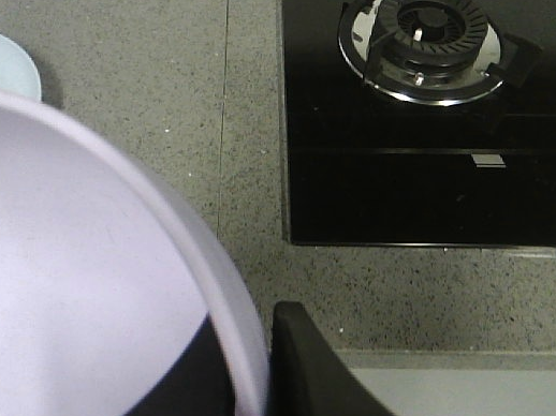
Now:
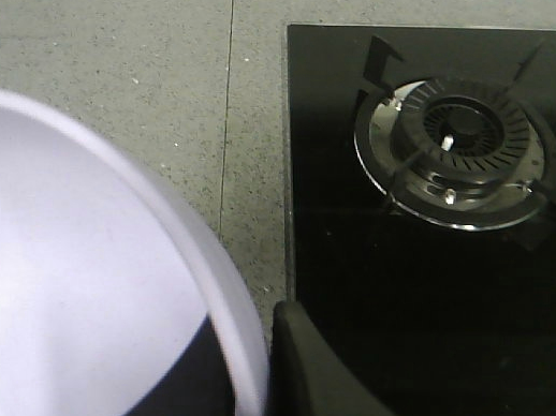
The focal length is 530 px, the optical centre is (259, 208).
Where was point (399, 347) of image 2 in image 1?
[375, 189]
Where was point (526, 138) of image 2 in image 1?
[484, 30]
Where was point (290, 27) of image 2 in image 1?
out of view
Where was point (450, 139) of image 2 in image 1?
[419, 32]
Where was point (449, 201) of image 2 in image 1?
[418, 82]
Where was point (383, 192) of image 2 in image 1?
[361, 76]
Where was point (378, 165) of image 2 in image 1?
[359, 57]
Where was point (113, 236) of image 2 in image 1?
moved
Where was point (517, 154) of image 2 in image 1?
[476, 42]
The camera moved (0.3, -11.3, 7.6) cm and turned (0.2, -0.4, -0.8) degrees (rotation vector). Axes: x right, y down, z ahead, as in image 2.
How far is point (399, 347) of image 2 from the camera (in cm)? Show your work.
In image 1: (375, 189)
Lens distortion: small
Without the rotation = (375, 189) rotated by (-0.2, 0.4, 0.8) degrees = (379, 192)
Parallax in y = 192 - 347 = -155 px
Pixels from centre = 192 - 208 = -16 px
Depth = (focal length × move down - pixels from centre × move ahead) / parallax = (530 × (-11.3) - (-16) × 7.6) / (-155) = (-5989 - (-121.6)) / (-155) = -5867.4 / (-155) = 37.9 cm
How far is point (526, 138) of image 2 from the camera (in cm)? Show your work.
In image 1: (484, 30)
Lens distortion: small
Without the rotation = (484, 30) rotated by (-0.2, 0.4, 0.8) degrees = (491, 35)
Parallax in y = 35 - 138 = -103 px
Pixels from centre = 35 - 208 = -173 px
Depth = (focal length × move down - pixels from centre × move ahead) / parallax = (530 × (-11.3) - (-173) × 7.6) / (-103) = (-5989 - (-1314.8)) / (-103) = -4674.2 / (-103) = 45.4 cm
